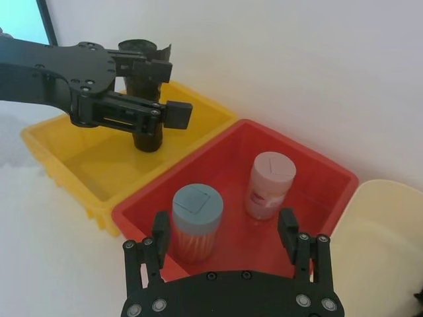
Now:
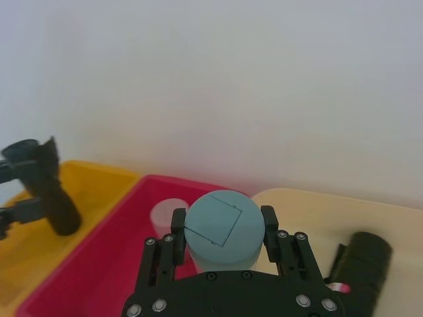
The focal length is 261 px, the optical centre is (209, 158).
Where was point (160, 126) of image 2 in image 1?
[280, 70]
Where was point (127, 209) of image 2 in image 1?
[222, 147]
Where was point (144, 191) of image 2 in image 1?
[239, 135]
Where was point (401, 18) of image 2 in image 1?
out of view
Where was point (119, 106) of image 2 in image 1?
[240, 34]
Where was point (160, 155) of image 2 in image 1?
[262, 102]
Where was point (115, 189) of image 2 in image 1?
[202, 122]
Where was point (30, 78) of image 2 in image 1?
out of view
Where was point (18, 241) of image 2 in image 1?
[100, 142]
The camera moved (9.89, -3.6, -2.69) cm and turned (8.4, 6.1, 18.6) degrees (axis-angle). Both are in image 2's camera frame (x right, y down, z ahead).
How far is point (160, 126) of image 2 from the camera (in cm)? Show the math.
Same point in image 1: (280, 70)
Lens distortion: small
With the camera's turn undone = (280, 70) rotated by (-8.4, -6.1, -18.6) degrees = (225, 99)
Parallax in x = 225 - 160 = 65 px
Pixels from centre = 225 - 209 = 16 px
Depth = (focal length * move right - pixels from centre * move ahead) / parallax = (261 * 9.89 - 16 * (-2.69)) / 65 = (2581.29 - (-43.04)) / 65 = 2624.33 / 65 = 40.4 cm
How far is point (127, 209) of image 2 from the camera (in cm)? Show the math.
Same point in image 1: (222, 147)
Lens distortion: small
With the camera's turn undone = (222, 147) rotated by (-8.4, -6.1, -18.6) degrees = (197, 186)
Parallax in x = 197 - 127 = 70 px
Pixels from centre = 197 - 209 = -12 px
Depth = (focal length * move right - pixels from centre * move ahead) / parallax = (261 * 9.89 - (-12) * (-2.69)) / 70 = (2581.29 - 32.28) / 70 = 2549.01 / 70 = 36.4 cm
